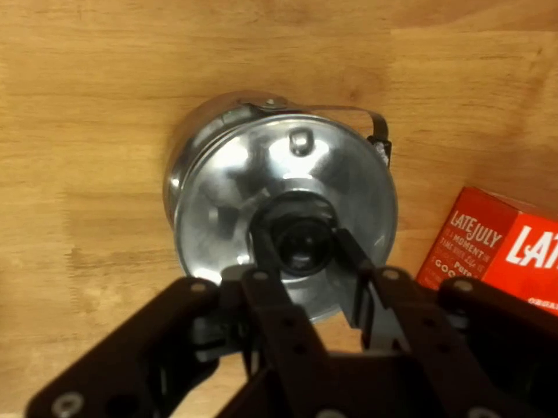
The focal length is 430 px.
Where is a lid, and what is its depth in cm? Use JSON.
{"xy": [290, 151], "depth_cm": 16.5}
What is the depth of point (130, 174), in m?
0.300
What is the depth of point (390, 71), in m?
0.295
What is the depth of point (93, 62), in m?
0.269
